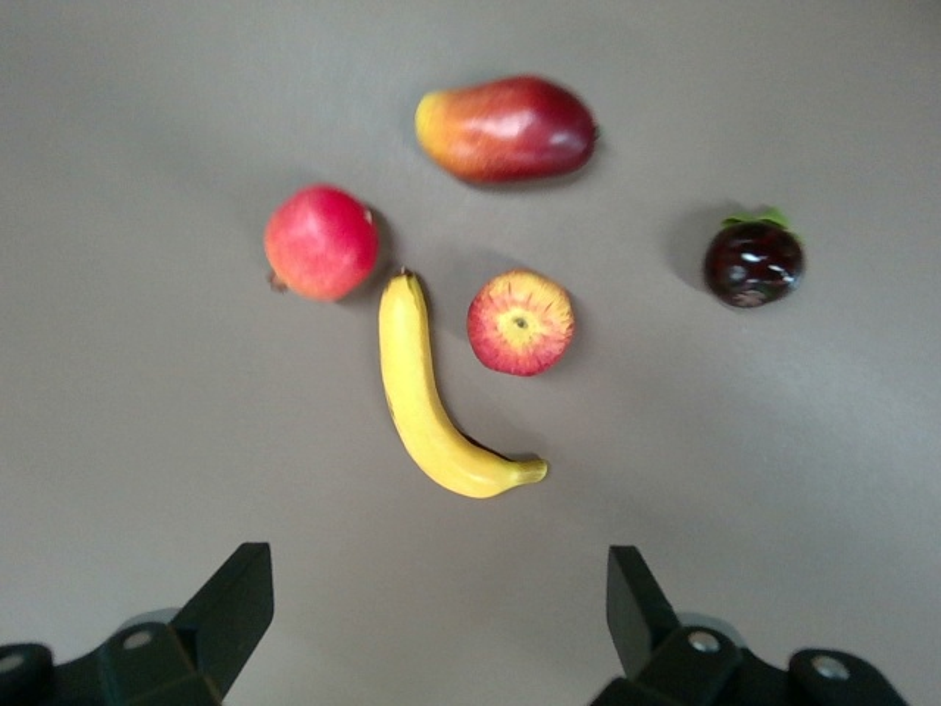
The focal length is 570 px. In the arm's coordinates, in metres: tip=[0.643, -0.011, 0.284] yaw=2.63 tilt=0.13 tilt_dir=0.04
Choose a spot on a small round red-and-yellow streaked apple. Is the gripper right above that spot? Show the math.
Small round red-and-yellow streaked apple: pixel (521, 319)
Going straight down, the gripper lands at: (503, 380)
Offset right in the image: about 0.017 m
Offset up in the image: about 0.053 m
Image right, in the arm's axes = (cos(yaw), sin(yaw)) = (cos(2.63), sin(2.63)) = (-0.872, 0.490)
Image up, in the arm's axes = (-sin(yaw), cos(yaw)) = (-0.490, -0.872)
Move = offset right * image right + offset up * image up = 0.017 * (-0.872, 0.490) + 0.053 * (-0.490, -0.872) = (-0.041, -0.038) m
New position = tip + move = (0.643, -0.011) + (-0.041, -0.038) = (0.602, -0.049) m
Distance to move = sqrt((-0.041)^2 + (-0.038)^2) = 0.056 m
Lined up (within 0.02 m)? 0.056 >= 0.02, so no
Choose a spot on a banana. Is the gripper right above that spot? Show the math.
Banana: pixel (468, 469)
Going straight down, the gripper lands at: (503, 380)
Offset right in the image: about -0.025 m
Offset up in the image: about -0.063 m
Image right, in the arm's axes = (cos(yaw), sin(yaw)) = (cos(2.63), sin(2.63)) = (-0.872, 0.490)
Image up, in the arm's axes = (-sin(yaw), cos(yaw)) = (-0.490, -0.872)
Move = offset right * image right + offset up * image up = -0.025 * (-0.872, 0.490) + (-0.063) * (-0.490, -0.872) = (0.053, 0.043) m
New position = tip + move = (0.643, -0.011) + (0.053, 0.043) = (0.696, 0.032) m
Distance to move = sqrt(0.053^2 + 0.043^2) = 0.068 m
Lined up (within 0.02 m)? 0.068 >= 0.02, so no
